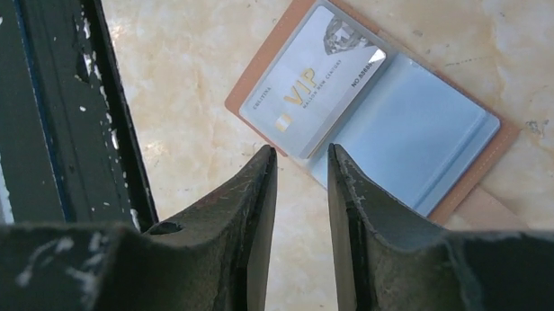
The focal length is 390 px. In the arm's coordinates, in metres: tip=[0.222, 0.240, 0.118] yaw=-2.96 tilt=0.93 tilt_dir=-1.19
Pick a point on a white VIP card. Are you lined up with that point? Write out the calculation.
White VIP card: at (332, 57)
Spot straight below the gripper: (343, 137)
Gap right in the image ≈ -0.006 m
Gap up in the image ≈ 0.050 m
Image right, in the arm's axes = (cos(yaw), sin(yaw)) = (cos(-2.96), sin(-2.96)) = (-0.984, -0.181)
Image up, in the arm's axes = (-sin(yaw), cos(yaw)) = (0.181, -0.984)
Move = gap right * image right + gap up * image up = -0.006 * (-0.984, -0.181) + 0.050 * (0.181, -0.984) = (0.015, -0.048) m
Target = tip + move = (0.222, 0.240) + (0.015, -0.048) = (0.237, 0.192) m
Distance to move = sqrt(0.015^2 + (-0.048)^2) = 0.050 m
Lined up (within 0.02 m)? 0.050 >= 0.02, so no
